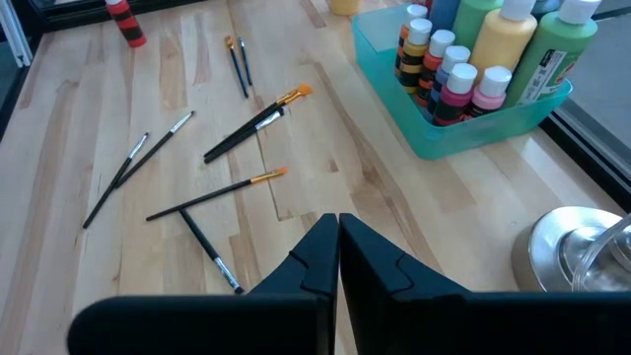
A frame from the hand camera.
### How far is the spot at [148, 148] from where the picture was taken?
Roughly 0.435m

### Tell which is farther away: the spot at [160, 99] or the spot at [381, 132].
The spot at [160, 99]

### What depth does the camera see the spot at [389, 233] at?
Roughly 0.341m

